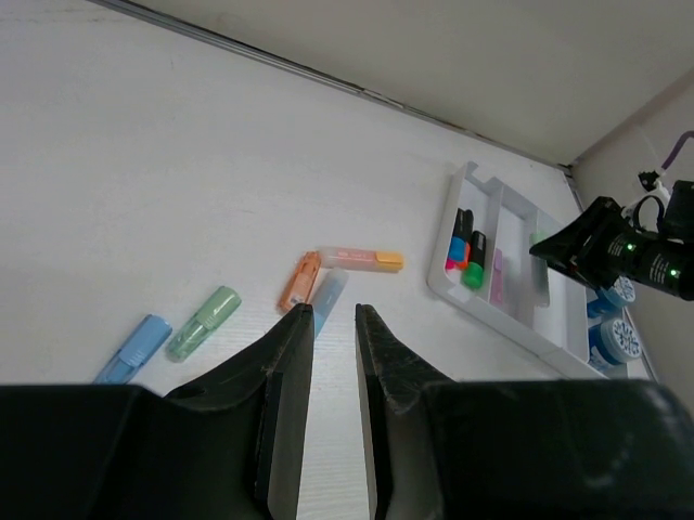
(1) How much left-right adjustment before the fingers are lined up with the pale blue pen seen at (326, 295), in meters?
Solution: left: 0.020 meters
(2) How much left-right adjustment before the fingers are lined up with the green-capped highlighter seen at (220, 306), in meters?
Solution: left: 0.119 meters
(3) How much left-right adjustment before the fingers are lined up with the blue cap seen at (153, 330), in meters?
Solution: left: 0.167 meters
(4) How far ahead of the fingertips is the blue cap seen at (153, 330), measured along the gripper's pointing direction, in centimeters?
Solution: 10.8 centimeters
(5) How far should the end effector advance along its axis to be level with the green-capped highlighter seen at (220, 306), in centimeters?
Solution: 14.7 centimeters
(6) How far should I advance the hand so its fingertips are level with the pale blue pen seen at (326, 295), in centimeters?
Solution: 19.6 centimeters
